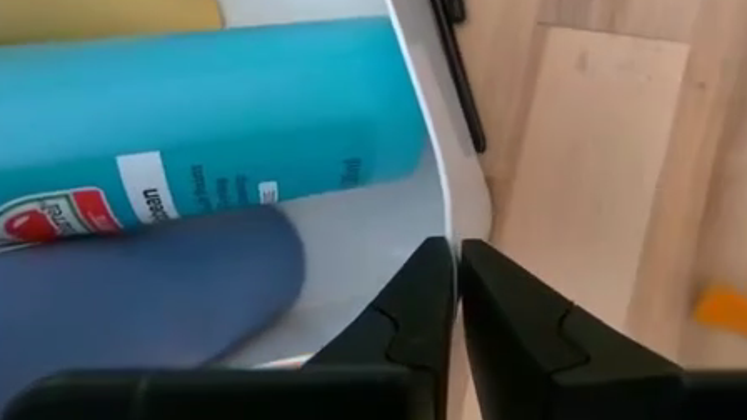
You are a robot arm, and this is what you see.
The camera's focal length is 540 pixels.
Operator: If someone crossed the blue bottle @ (45, 142) over to the gripper's opposite side, would it move left or right as seen by the camera?
Robot: Right.
Operator: Which half of the photo could be discarded by mistake without losing the blue bottle @ (45, 142), left or right?
Robot: Right.
